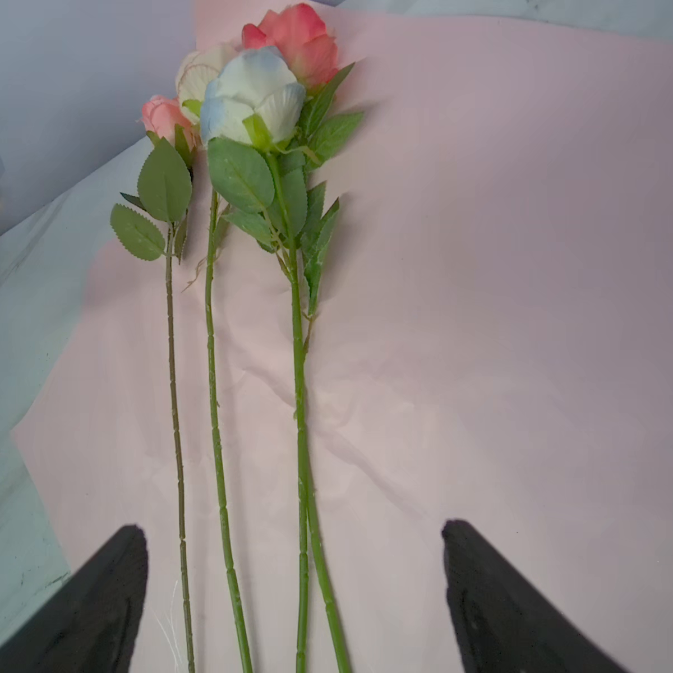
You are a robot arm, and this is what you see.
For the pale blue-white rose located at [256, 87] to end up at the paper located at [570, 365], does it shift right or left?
right
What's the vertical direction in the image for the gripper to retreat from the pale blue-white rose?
down
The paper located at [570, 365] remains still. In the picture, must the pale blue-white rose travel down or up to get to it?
down
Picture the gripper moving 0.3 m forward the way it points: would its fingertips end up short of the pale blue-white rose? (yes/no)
no
